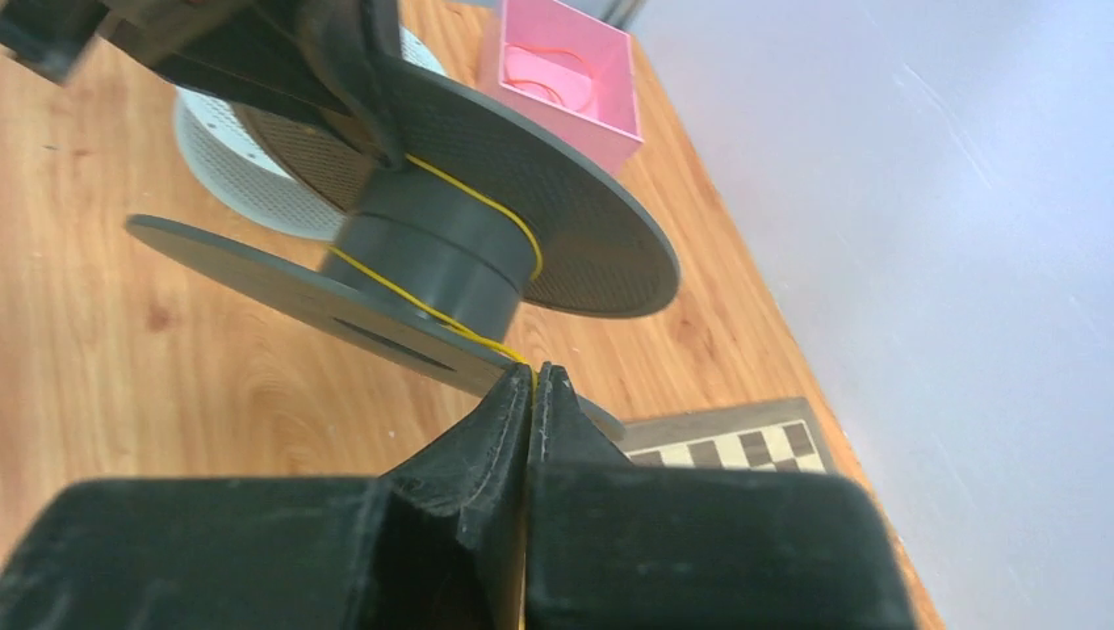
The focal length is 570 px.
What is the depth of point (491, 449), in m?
0.089
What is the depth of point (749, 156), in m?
0.657
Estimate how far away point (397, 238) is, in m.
0.200
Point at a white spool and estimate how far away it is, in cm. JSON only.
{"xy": [234, 169], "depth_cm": 37.8}
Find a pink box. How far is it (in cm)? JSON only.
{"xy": [555, 58], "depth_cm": 64.7}
